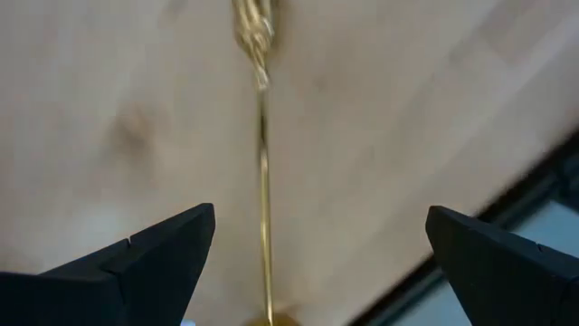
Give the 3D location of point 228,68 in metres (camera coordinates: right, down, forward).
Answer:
(-0.037, -0.056, 0.168)

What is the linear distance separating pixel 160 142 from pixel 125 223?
0.07 m

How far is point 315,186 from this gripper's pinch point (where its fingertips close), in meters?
0.09

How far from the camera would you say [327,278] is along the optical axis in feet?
0.75

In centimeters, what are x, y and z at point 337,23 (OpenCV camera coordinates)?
(2.5, -7.7, 15.8)

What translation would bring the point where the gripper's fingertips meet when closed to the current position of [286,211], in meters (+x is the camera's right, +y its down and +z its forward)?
(-0.014, 0.013, 0.096)

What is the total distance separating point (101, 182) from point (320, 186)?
15.0cm

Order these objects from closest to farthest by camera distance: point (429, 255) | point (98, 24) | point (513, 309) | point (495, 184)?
point (513, 309), point (98, 24), point (495, 184), point (429, 255)

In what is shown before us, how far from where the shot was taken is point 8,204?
0.681 ft

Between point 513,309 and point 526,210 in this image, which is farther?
point 526,210

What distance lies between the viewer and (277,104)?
0.18 meters

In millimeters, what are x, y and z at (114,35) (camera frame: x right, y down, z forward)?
(-100, -73, 163)

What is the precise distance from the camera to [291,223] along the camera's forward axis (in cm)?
20.9

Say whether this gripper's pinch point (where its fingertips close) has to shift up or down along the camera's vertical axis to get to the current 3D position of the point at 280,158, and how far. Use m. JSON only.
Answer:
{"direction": "up", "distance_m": 0.024}

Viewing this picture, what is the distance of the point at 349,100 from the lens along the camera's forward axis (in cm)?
17.4

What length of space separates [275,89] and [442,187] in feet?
0.42

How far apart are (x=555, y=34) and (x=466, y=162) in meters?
0.08

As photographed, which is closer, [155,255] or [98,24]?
[155,255]

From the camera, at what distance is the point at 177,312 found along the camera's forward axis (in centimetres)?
8.3

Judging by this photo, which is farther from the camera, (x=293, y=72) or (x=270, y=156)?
(x=270, y=156)

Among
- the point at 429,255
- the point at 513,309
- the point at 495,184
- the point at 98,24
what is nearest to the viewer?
the point at 513,309

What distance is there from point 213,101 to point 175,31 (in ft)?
0.14

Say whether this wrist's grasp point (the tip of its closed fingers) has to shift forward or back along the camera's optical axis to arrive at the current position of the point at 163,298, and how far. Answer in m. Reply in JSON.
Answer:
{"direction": "back", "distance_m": 0.035}

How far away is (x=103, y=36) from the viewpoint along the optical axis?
0.536ft

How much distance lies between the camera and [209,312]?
9.65 inches

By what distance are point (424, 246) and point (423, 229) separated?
0.02 metres

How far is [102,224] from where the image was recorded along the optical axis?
212mm
